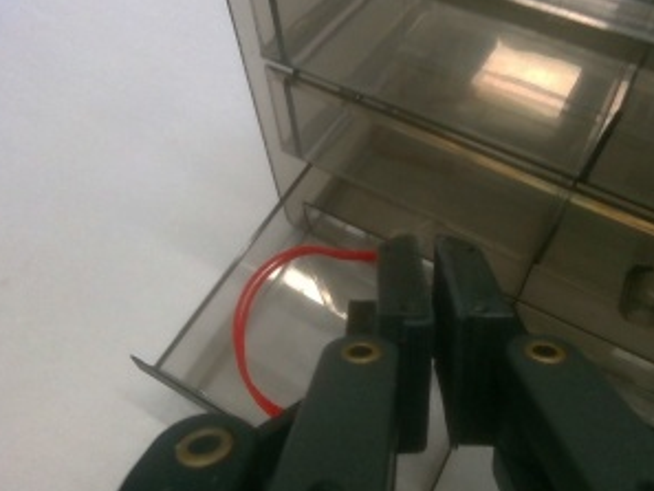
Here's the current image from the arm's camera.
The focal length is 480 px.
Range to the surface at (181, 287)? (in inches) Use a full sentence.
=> The surface at (181, 287) has a depth from the camera of 6.8in.
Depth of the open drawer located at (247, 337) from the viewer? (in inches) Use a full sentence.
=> Relative to the camera, the open drawer located at (247, 337) sits at a depth of 6.3in.
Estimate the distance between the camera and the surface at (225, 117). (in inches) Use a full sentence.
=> Seen from the camera, the surface at (225, 117) lies at a depth of 8.4in.
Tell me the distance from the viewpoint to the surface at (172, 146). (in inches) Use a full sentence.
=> Looking through the camera, the surface at (172, 146) is about 8.2in away.
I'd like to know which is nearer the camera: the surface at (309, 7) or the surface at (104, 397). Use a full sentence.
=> Of the surface at (309, 7) and the surface at (104, 397), the camera is closer to the surface at (309, 7).
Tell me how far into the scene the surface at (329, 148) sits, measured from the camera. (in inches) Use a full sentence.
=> In camera coordinates, the surface at (329, 148) has a depth of 5.2in.
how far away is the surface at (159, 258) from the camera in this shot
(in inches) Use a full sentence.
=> The camera is separated from the surface at (159, 258) by 7.0in.
